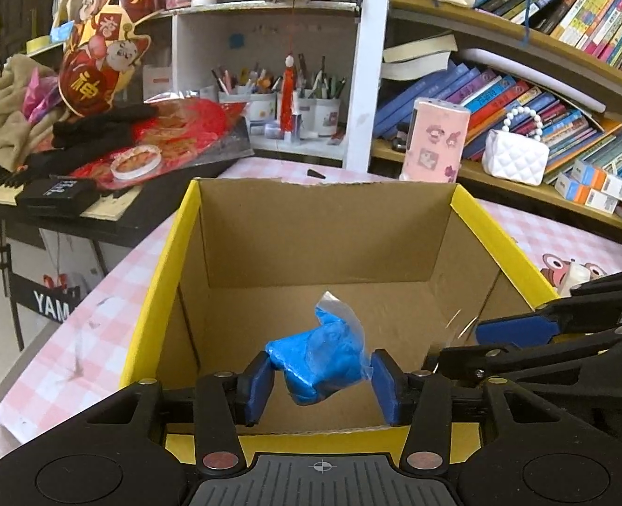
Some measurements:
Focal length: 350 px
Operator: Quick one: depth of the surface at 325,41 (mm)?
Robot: Somewhere near 732 mm.
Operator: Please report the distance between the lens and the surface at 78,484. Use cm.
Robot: Close to 4.3 cm.
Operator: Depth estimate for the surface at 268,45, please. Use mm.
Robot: Its depth is about 778 mm.
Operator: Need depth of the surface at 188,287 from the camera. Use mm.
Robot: Around 234 mm.
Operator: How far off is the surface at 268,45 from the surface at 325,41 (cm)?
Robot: Looks like 15.2 cm.
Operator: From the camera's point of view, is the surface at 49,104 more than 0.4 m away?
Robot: Yes.
